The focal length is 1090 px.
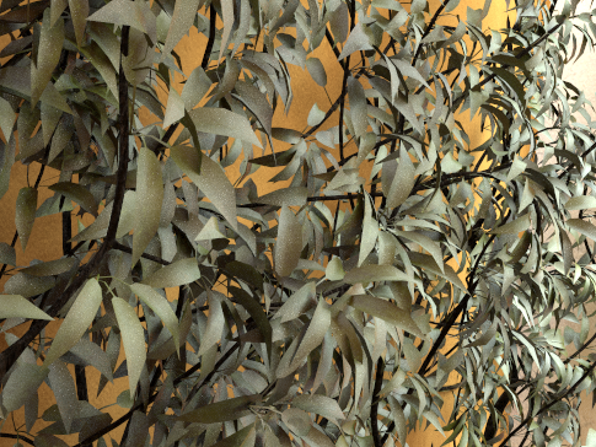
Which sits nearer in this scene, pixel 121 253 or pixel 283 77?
pixel 121 253

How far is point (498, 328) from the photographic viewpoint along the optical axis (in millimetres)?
1526

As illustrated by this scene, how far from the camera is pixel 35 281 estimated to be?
1048 mm

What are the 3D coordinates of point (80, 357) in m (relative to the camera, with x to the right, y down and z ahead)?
(-0.22, 0.14, 1.10)

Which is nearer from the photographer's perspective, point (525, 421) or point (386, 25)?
point (386, 25)

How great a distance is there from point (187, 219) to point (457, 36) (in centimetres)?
43

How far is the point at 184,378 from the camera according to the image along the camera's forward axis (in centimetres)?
123

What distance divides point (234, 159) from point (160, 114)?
0.34 meters

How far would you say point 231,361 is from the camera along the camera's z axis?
1189 millimetres

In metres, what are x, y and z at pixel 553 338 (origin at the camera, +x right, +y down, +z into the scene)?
(0.49, 0.22, 2.21)

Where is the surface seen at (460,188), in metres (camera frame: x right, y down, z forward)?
(0.21, -0.05, 1.45)

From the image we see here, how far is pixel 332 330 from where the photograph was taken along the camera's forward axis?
99 cm

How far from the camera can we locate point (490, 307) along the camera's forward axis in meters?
1.43

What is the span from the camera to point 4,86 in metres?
0.97

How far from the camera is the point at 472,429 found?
2.14m

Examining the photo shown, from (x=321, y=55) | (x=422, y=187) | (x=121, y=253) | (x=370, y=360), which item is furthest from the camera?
(x=321, y=55)

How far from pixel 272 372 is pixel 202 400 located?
4.5 inches

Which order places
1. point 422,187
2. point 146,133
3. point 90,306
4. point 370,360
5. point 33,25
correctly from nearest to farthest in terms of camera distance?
point 90,306 → point 33,25 → point 370,360 → point 146,133 → point 422,187

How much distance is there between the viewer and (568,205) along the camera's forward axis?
1608 mm

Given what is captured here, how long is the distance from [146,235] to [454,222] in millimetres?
716

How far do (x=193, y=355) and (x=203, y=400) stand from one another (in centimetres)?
22

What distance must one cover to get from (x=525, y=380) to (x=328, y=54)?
0.83 m
